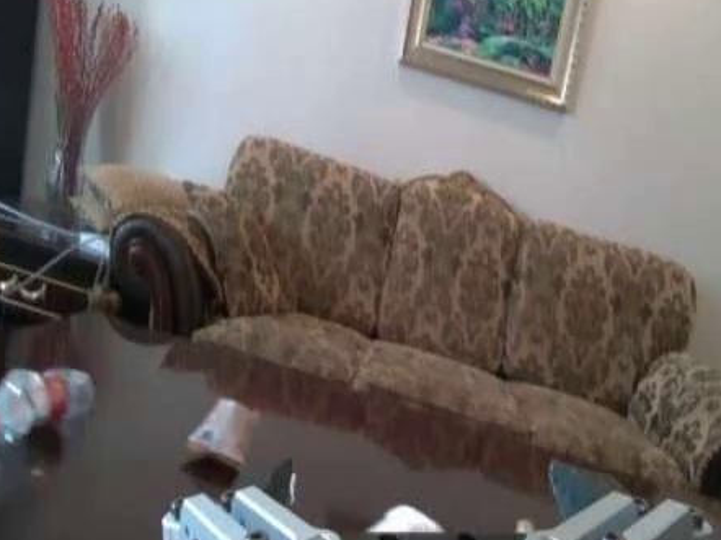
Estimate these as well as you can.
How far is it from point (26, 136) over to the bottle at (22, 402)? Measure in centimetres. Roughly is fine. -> 244 cm.
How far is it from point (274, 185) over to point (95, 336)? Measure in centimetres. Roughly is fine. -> 120 cm.
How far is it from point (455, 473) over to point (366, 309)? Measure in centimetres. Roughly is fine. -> 127 cm.
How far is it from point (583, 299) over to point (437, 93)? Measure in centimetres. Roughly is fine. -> 98 cm.
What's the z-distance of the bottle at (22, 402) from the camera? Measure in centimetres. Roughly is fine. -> 71 cm.
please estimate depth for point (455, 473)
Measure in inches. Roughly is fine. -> 38 in.
